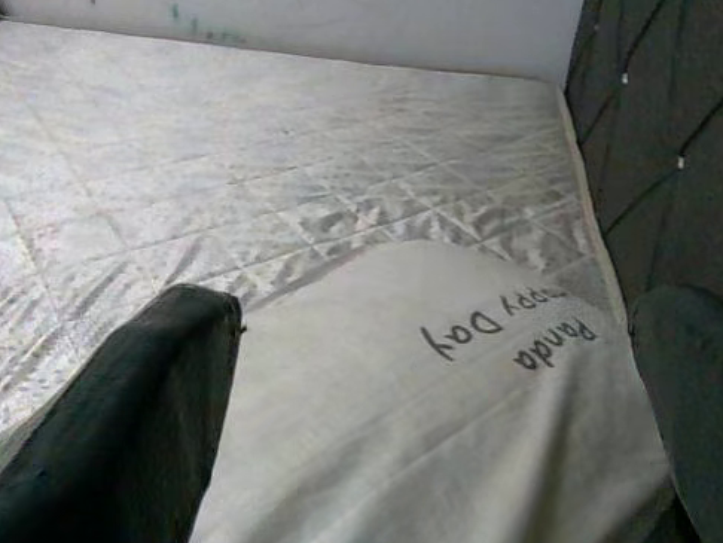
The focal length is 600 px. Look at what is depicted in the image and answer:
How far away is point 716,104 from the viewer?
0.49 metres

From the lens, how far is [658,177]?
59.9cm

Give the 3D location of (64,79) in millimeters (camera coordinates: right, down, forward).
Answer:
(-534, -347, 1122)

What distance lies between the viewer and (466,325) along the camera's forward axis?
1.318 ft

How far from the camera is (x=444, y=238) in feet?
2.49

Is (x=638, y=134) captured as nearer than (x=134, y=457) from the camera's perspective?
No

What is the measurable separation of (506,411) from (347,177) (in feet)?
1.89

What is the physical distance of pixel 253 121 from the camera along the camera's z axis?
1.01 metres

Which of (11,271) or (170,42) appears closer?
(11,271)

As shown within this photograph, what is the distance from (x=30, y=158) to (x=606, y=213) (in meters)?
0.80

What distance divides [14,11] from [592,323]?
57.69 inches

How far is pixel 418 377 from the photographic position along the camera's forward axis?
36.1cm

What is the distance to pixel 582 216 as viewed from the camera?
81.1cm

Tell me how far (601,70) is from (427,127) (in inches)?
11.10

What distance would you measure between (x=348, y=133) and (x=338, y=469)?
29.62 inches

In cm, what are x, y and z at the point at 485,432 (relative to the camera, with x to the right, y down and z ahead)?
(7.0, 9.0, 33.8)

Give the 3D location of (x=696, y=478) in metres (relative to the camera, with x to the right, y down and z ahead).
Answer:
(0.046, 0.029, 0.082)

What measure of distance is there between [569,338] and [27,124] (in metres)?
0.91

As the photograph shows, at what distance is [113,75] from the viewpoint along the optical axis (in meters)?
1.15

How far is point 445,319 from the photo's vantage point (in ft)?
1.33

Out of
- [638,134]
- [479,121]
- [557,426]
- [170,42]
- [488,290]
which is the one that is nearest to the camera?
[557,426]

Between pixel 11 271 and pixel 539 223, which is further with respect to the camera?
pixel 539 223

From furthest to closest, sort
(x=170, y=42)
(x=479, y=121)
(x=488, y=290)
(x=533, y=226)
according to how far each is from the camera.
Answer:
1. (x=170, y=42)
2. (x=479, y=121)
3. (x=533, y=226)
4. (x=488, y=290)
